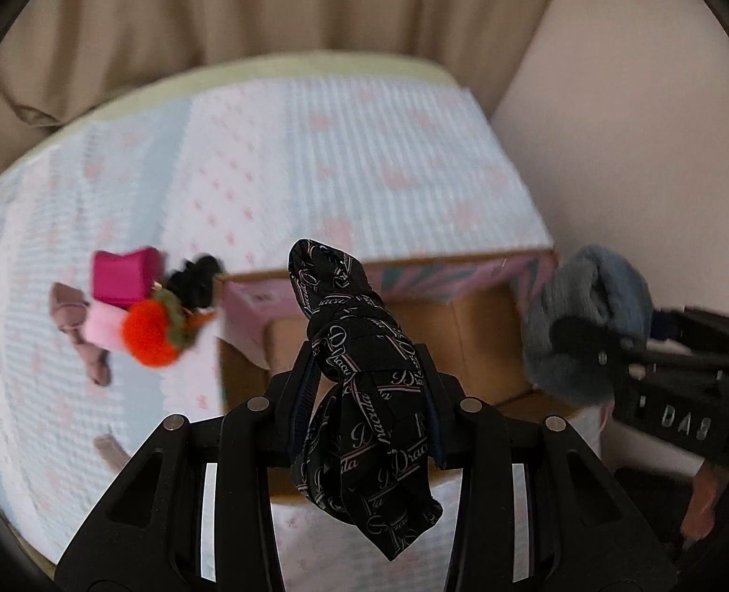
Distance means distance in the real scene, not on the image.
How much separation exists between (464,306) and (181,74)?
2.385 feet

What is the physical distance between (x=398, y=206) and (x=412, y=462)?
0.320m

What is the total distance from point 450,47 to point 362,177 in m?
0.497

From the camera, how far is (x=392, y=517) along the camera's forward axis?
6.7 cm

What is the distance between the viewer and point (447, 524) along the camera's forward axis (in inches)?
9.33

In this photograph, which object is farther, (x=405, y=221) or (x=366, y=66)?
(x=366, y=66)

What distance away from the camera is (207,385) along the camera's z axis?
0.867 feet

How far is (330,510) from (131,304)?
1.001ft

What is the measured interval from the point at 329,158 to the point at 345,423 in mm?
358

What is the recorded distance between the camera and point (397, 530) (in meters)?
0.065

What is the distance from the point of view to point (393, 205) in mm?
347

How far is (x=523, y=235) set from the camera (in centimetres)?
36.1

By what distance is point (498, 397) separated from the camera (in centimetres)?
28.7

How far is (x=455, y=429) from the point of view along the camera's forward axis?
2.80 inches

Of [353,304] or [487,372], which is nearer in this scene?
[353,304]

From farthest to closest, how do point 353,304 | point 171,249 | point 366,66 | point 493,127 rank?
point 493,127
point 366,66
point 171,249
point 353,304

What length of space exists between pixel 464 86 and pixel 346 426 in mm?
788

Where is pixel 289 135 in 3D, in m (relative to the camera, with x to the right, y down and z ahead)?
(-0.108, -0.229, 0.363)

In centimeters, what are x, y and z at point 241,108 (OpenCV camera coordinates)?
(-20.1, -30.4, 37.1)

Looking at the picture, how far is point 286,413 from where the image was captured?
0.248 ft

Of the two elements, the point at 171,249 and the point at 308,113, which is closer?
the point at 171,249

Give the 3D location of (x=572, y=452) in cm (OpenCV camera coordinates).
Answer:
(5.3, 4.1, 5.2)

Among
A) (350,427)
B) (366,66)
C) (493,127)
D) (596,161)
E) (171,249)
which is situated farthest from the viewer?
(493,127)
